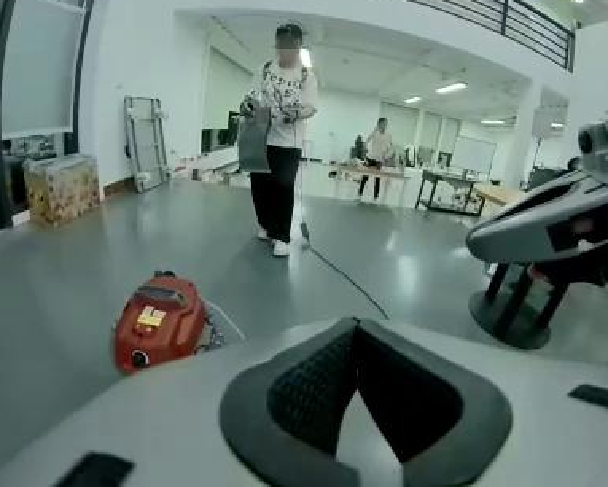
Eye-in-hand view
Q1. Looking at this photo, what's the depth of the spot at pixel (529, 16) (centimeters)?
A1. 164.2 cm

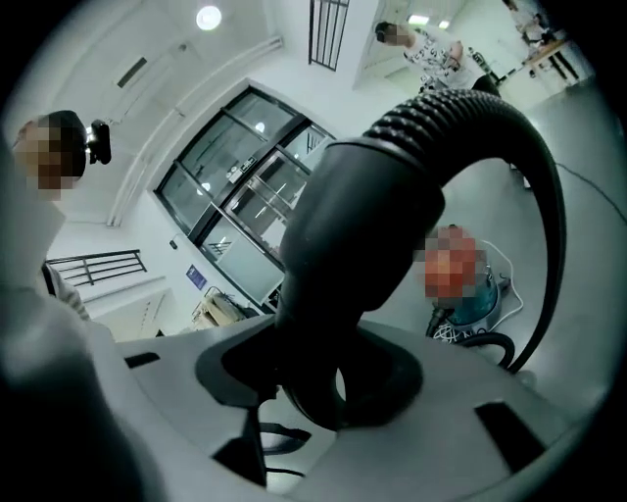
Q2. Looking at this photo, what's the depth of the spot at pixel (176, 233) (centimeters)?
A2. 237.7 cm

